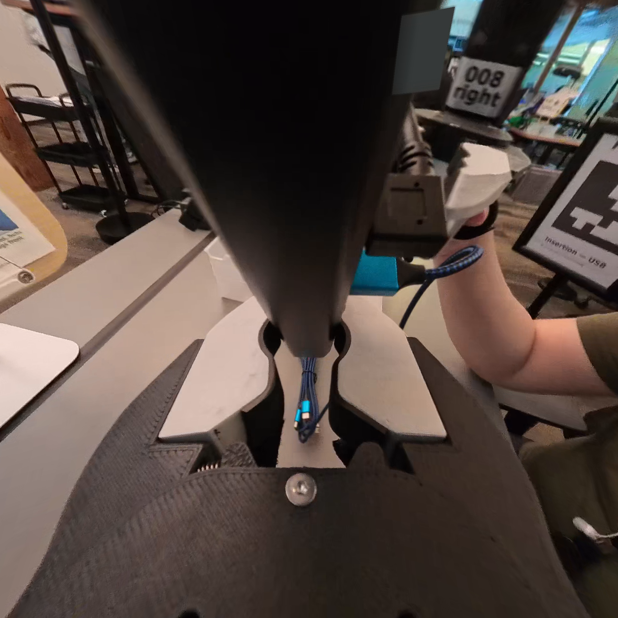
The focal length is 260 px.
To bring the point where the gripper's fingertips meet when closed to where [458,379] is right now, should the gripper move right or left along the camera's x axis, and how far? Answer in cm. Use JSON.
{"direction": "right", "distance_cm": 22.7}

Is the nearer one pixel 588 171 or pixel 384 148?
pixel 384 148

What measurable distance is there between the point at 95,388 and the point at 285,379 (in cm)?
24.0

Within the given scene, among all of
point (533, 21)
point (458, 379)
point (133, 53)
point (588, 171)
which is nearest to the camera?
point (133, 53)

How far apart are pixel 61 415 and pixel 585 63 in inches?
278.87

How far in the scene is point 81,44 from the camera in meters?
1.663

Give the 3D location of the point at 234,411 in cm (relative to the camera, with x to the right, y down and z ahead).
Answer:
(-2.0, 2.7, 6.8)

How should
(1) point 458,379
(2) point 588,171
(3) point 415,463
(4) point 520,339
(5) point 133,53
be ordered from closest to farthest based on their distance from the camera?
(5) point 133,53 → (3) point 415,463 → (4) point 520,339 → (1) point 458,379 → (2) point 588,171

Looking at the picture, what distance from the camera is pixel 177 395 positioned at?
7.3cm

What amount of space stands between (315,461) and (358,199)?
1.040 feet

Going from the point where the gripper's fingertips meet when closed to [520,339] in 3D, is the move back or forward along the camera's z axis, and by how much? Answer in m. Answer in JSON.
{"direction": "forward", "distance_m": 0.179}

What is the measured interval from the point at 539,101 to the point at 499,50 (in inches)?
223.66

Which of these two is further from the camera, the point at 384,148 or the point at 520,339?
the point at 520,339

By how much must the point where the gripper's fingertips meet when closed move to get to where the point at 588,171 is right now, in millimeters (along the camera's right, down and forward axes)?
(612, -293, 424)

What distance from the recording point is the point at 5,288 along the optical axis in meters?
0.247

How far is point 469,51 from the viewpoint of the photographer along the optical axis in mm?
176

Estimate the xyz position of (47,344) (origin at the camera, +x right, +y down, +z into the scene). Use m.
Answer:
(-0.365, 0.050, 0.361)

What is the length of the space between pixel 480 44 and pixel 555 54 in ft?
22.106

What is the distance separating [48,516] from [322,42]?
385 millimetres

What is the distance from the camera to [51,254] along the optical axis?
0.296 meters

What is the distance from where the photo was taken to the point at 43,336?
0.370 meters

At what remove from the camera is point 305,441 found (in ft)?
0.972

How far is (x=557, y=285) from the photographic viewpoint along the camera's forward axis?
0.675 m

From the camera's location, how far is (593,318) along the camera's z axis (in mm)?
319

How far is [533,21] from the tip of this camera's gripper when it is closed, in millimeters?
206

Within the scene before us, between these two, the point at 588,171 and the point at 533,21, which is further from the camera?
the point at 588,171

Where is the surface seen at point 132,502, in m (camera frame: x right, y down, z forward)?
(-0.035, 0.038, 0.052)
